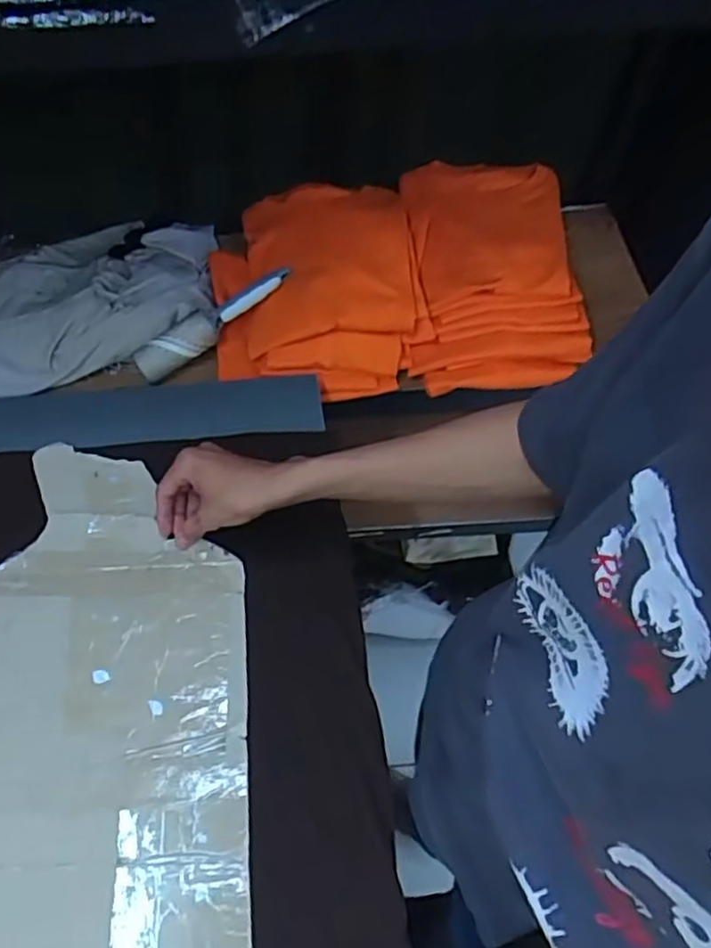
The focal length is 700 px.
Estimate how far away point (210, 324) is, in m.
0.836
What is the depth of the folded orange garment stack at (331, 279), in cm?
88.2
